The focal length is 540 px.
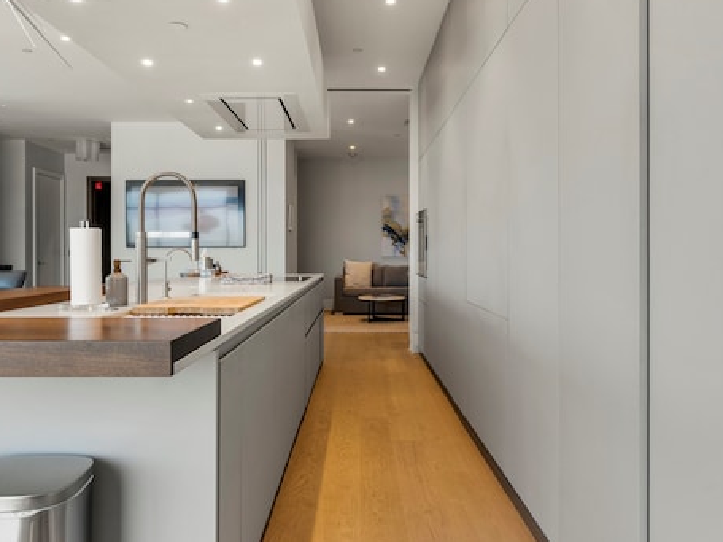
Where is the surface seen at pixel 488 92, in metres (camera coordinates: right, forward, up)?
(0.65, 2.71, 0.90)

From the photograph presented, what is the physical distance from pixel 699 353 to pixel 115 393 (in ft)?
4.26

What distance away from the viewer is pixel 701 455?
1.05 meters

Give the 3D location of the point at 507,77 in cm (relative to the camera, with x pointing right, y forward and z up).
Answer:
(65, 236, 86)

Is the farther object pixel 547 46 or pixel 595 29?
pixel 547 46

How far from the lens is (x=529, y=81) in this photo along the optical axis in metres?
2.05

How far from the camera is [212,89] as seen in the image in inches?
143

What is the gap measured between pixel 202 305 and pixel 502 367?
4.43ft

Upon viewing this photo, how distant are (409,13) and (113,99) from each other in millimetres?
3697

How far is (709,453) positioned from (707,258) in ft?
1.23

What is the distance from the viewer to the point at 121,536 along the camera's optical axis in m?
1.31

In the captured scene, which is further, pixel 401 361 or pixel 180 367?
pixel 401 361

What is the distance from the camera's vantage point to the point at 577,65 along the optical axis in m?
1.59

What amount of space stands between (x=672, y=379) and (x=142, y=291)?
5.90ft

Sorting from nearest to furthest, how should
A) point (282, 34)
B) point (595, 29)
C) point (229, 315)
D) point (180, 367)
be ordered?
point (180, 367) < point (595, 29) < point (229, 315) < point (282, 34)

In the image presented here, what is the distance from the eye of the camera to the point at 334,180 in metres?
10.7

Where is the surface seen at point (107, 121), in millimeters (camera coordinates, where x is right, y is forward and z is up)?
(-3374, 7130, 1985)

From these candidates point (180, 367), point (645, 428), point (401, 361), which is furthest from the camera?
point (401, 361)

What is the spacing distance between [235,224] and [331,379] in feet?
11.1

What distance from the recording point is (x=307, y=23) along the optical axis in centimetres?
299

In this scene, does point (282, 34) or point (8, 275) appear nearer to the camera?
point (282, 34)

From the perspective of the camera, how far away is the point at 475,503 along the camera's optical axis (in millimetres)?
2283

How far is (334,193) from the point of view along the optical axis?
1067 centimetres
